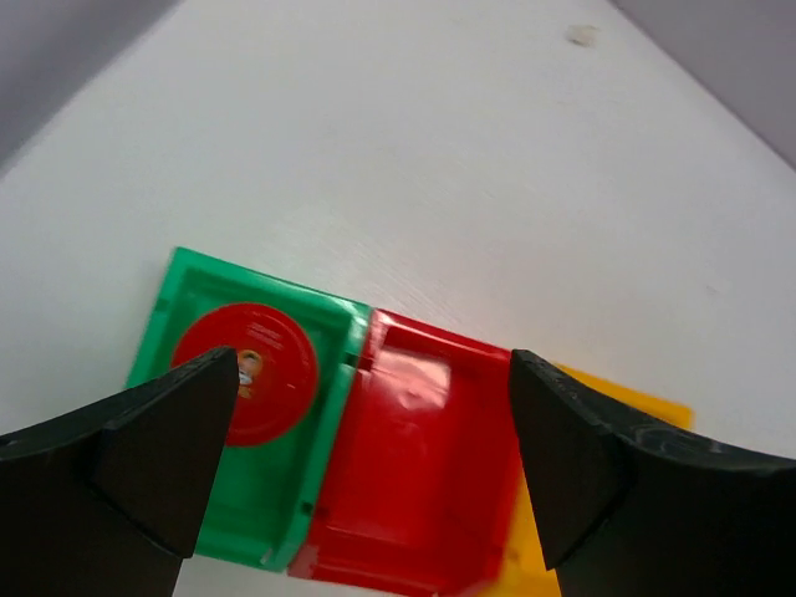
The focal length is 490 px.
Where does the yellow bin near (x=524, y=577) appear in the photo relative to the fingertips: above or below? below
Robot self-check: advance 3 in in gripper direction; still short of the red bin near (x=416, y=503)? no
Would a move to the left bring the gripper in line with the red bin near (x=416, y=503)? no
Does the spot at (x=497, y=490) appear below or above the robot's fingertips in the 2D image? below
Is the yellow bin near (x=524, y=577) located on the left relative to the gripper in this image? no
